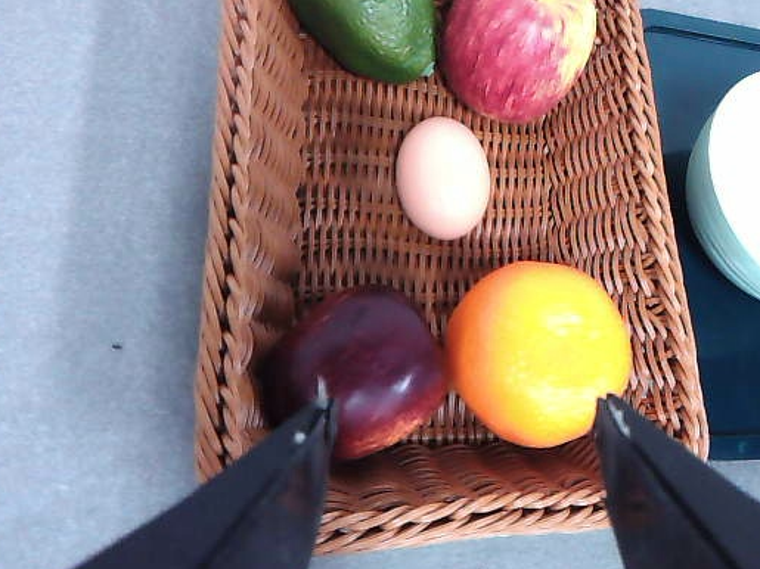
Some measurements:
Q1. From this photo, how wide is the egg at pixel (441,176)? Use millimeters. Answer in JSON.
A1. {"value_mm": 42}

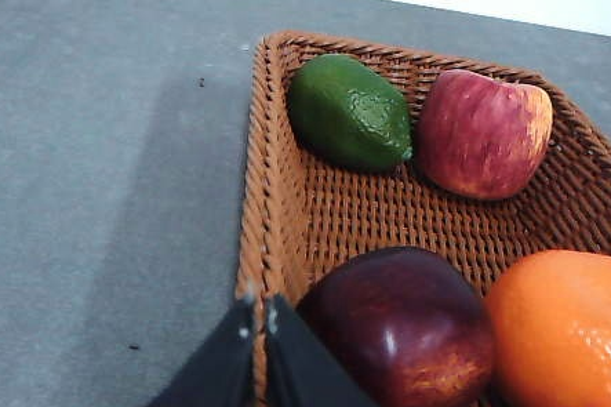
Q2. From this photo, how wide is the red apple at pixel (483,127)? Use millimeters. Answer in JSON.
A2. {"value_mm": 68}

